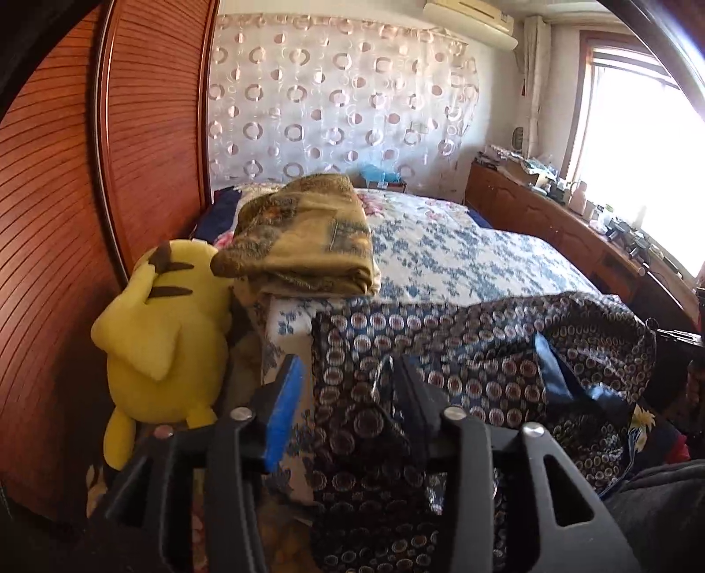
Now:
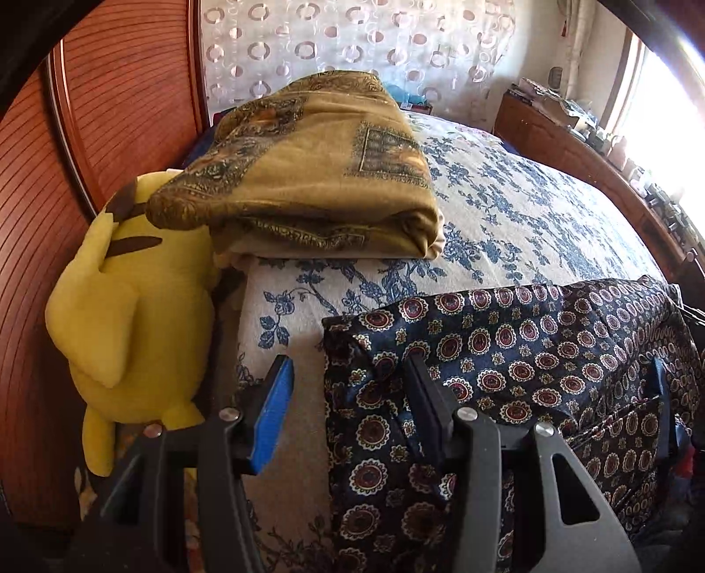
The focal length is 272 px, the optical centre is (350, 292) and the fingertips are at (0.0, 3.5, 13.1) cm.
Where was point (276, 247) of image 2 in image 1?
[285, 290]
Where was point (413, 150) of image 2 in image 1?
[363, 234]
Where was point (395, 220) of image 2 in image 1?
[348, 274]
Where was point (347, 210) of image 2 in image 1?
[323, 270]
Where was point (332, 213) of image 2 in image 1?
[315, 271]
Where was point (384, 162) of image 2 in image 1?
[344, 243]
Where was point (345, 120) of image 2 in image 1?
[323, 217]
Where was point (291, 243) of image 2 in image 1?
[294, 287]
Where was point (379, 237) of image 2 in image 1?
[340, 284]
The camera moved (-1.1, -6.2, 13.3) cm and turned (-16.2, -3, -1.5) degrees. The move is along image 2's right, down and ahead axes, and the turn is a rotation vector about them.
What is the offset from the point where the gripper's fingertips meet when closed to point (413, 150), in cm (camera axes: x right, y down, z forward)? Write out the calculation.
Same point in image 1: (363, 234)
Lens distortion: too large to triangulate
Depth ≈ 19.0 cm
Right of the camera ≈ 5.0 cm
Down from the camera ≈ -11.3 cm
From the fingertips = (right, down, depth) - fingertips = (5.0, -11.3, 19.0) - (0.0, 3.5, 13.1) = (5.0, -14.8, 5.9) cm
Would the fingertips close on that exact spot? no
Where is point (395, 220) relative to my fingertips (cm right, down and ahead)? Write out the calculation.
Same point in image 1: (348, 274)
Lens distortion: small
Without the rotation = (348, 274) rotated by (16.2, 3, 1.5) degrees = (364, 193)
Shift in x = 364 - 395 = -31 px
Pixels from centre = 364 - 350 = 14 px
Depth = (focal length × move right - pixels from centre × move ahead) / shift = (272 × (-1.1) - 14 × 13.3) / (-31) = (-299.2 - 186.2) / (-31) = -485.4 / (-31) = 15.7 cm
Right of the camera ≈ 2.7 cm
Down from the camera ≈ -4.3 cm
From the fingertips = (right, down, depth) - fingertips = (2.7, -4.3, 15.7) - (0.0, 3.5, 13.1) = (2.7, -7.8, 2.6) cm
Would the fingertips close on that exact spot? no
